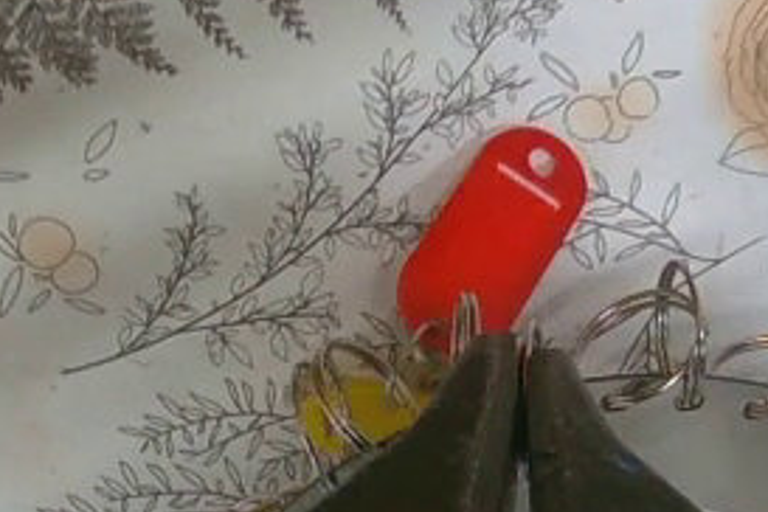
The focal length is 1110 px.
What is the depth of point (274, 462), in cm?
21.9
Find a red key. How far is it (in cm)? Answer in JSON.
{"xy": [493, 234], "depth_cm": 20.5}
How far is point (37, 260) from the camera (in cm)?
20.6
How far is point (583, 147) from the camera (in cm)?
21.6
